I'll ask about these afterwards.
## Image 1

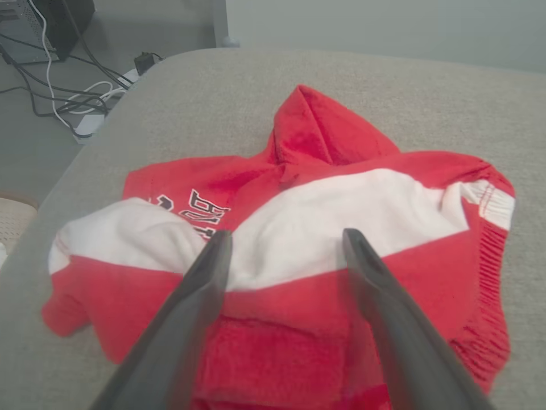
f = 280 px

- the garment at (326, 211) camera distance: 107 millimetres
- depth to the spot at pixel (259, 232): 102 millimetres
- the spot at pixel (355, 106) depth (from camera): 228 millimetres
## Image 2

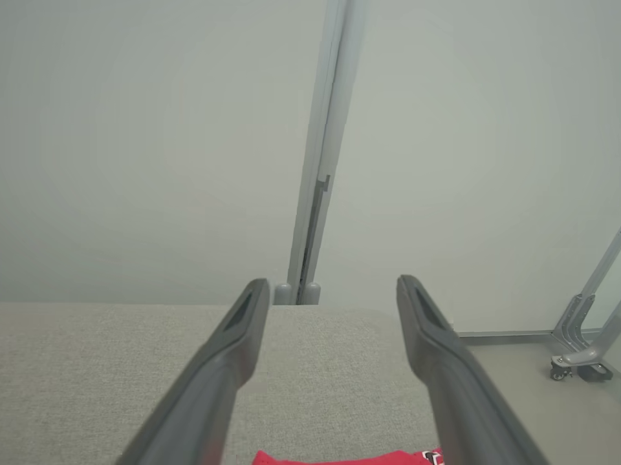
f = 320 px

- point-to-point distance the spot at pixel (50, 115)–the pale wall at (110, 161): 106 millimetres
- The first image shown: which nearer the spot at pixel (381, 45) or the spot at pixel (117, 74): the spot at pixel (381, 45)
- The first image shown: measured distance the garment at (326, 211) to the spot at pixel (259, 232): 27 millimetres
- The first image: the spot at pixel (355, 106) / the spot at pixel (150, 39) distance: 1310 millimetres
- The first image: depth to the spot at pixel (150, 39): 1212 millimetres
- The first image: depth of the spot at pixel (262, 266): 94 millimetres
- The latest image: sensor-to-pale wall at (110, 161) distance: 571 millimetres
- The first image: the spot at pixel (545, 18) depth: 456 millimetres
